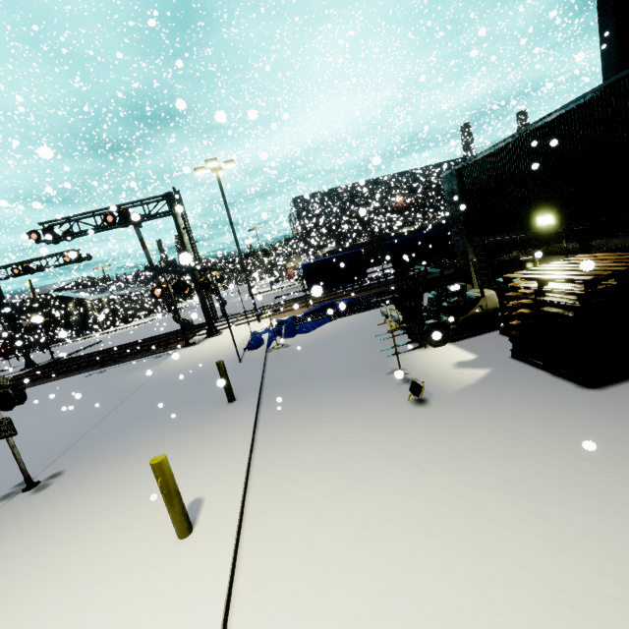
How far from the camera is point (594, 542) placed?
121 inches

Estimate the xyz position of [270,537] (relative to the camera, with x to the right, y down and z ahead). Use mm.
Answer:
(-567, 2884, 4074)

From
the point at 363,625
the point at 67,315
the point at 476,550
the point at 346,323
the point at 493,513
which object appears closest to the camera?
the point at 363,625

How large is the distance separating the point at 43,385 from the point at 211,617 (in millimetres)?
22244

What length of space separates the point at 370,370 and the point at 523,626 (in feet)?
20.2

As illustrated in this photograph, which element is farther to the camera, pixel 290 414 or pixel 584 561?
pixel 290 414

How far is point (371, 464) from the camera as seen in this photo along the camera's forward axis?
4934 millimetres

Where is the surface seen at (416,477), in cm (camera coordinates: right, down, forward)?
(144, 230, 445)

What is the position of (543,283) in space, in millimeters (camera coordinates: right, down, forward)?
(4317, -585, 5941)

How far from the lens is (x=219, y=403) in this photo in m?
8.59

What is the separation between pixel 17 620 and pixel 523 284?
364 inches

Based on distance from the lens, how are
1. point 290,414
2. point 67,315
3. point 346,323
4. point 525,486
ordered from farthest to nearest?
point 67,315
point 346,323
point 290,414
point 525,486

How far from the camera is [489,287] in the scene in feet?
36.0

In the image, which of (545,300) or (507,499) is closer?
(507,499)

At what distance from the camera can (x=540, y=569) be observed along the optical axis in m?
2.95

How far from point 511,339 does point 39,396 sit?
69.8 ft

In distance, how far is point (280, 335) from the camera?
15.0 m

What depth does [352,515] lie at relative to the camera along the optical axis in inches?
160

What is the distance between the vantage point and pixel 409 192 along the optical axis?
6141cm

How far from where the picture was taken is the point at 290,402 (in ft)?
25.9

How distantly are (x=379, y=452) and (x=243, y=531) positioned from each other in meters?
2.33

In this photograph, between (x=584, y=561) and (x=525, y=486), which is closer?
(x=584, y=561)

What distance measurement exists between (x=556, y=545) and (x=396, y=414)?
317 cm
